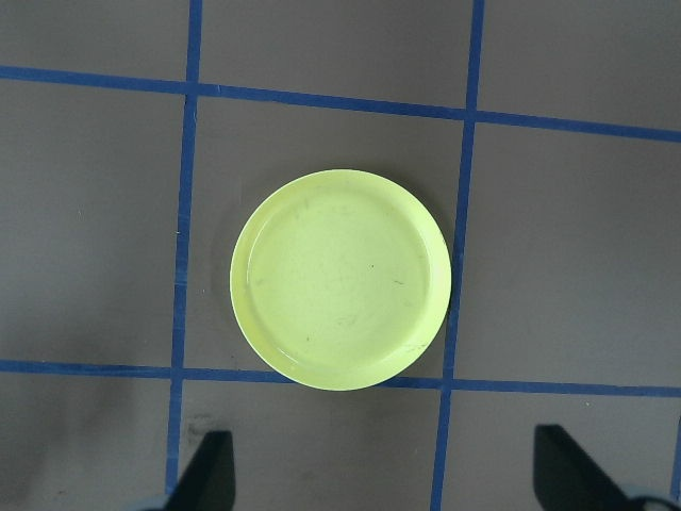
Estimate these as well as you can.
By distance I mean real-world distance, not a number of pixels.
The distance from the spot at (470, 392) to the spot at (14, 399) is 39.3 centimeters.
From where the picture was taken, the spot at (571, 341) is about 45.4 centimeters away.
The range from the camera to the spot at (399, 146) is 42.2 centimeters.
